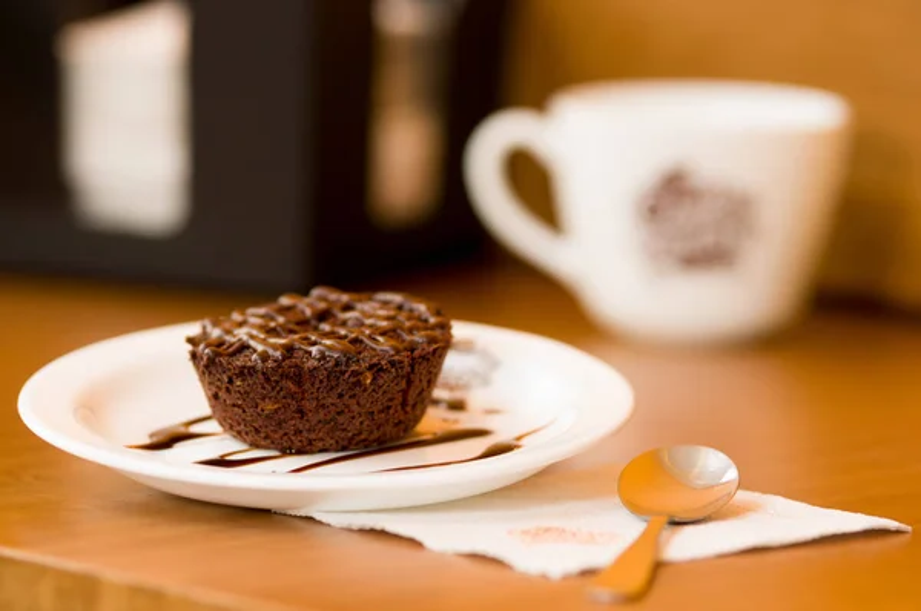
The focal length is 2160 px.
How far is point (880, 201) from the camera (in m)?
0.730
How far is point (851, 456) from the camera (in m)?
0.568
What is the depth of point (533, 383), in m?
0.583
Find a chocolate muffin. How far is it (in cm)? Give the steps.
Position in the image: (323, 367)
Endpoints: (200, 379), (445, 355)
Size in the image = √((445 − 200)² + (379 − 355)²) = 246 px
Actual size ≈ 6.0 cm
Depth = focal length × actual size ÷ size in the image = 2160 × 6.0 ÷ 246 = 52.7 cm
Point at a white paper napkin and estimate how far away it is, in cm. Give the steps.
Position in the image: (593, 522)
Endpoints: (289, 513), (906, 527)
Size in the image = √((906 − 289)² + (527 − 513)²) = 617 px
Actual size ≈ 14.1 cm
Depth = focal length × actual size ÷ size in the image = 2160 × 14.1 ÷ 617 = 49.4 cm
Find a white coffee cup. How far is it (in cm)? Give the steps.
Position in the image: (673, 200)
Endpoints: (467, 188), (832, 209)
Size in the image = √((832 − 467)² + (209 − 188)²) = 366 px
Actual size ≈ 11.3 cm
Depth = focal length × actual size ÷ size in the image = 2160 × 11.3 ÷ 366 = 66.7 cm
